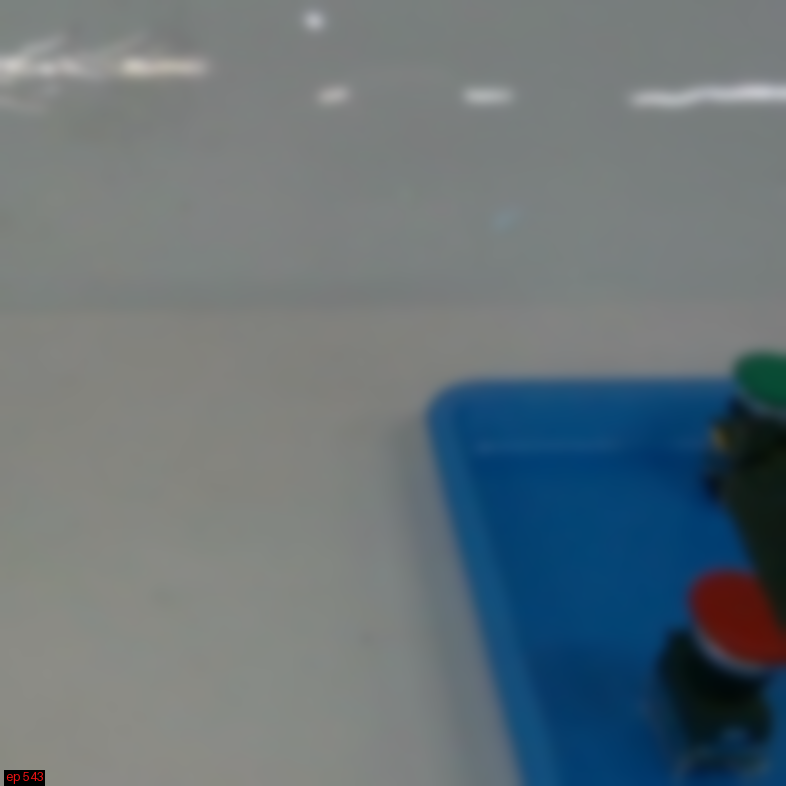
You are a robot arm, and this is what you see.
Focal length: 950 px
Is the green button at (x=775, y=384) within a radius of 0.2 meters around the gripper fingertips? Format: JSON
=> {"answer": false}
